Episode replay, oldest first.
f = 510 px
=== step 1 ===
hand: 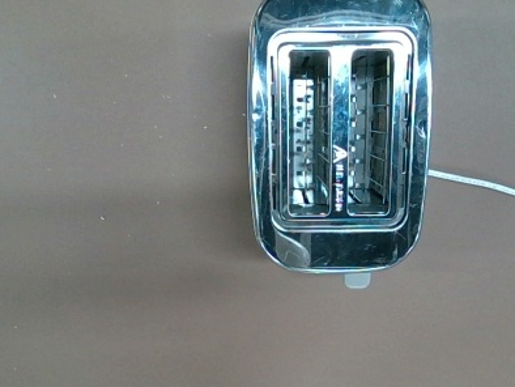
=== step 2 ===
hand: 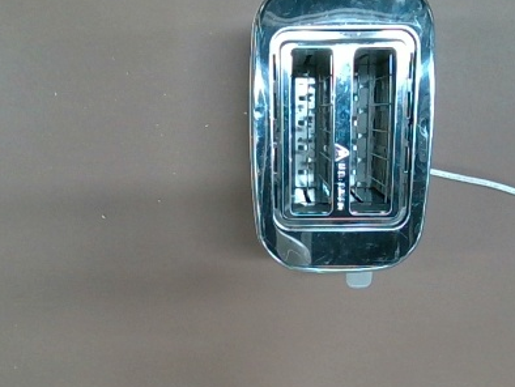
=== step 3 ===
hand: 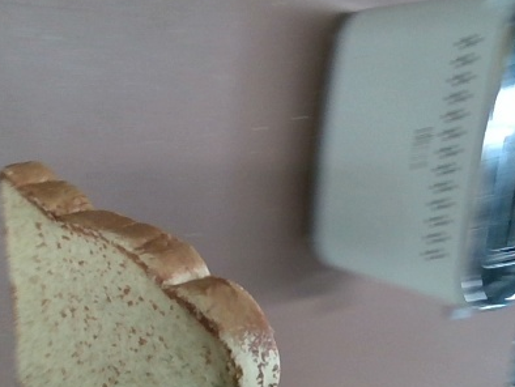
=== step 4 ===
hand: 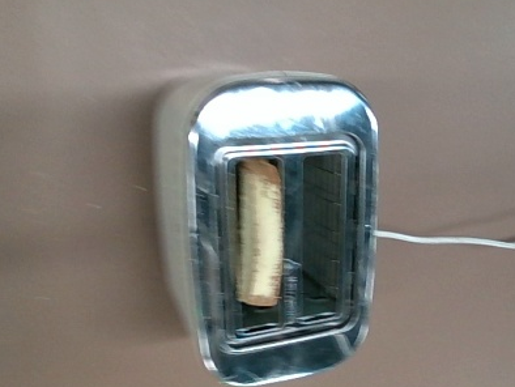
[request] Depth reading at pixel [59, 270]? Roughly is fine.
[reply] about 0.51 m
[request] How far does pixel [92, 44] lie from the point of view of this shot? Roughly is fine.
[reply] about 0.48 m
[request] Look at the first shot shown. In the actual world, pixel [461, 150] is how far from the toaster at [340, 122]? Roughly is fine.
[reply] about 0.24 m
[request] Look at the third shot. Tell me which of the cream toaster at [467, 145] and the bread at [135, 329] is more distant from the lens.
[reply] the cream toaster
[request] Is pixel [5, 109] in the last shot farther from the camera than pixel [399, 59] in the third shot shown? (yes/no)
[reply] yes
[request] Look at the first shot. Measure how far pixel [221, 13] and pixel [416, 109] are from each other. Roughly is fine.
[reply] about 0.27 m
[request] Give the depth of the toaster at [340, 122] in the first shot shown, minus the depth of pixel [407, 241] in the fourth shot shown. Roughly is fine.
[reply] -0.21 m
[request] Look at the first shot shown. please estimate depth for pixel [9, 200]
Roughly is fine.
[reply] about 0.63 m
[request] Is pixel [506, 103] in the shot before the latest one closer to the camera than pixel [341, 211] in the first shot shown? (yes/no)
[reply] yes
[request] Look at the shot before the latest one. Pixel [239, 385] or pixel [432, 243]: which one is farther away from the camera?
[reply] pixel [432, 243]
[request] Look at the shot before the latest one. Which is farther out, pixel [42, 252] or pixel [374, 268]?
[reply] pixel [374, 268]
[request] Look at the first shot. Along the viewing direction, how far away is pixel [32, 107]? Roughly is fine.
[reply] about 0.61 m
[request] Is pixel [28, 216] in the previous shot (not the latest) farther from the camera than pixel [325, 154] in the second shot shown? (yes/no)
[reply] no
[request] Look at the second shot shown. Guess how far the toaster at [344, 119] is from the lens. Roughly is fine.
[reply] about 0.42 m
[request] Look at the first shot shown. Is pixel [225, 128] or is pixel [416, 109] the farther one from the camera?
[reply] pixel [225, 128]
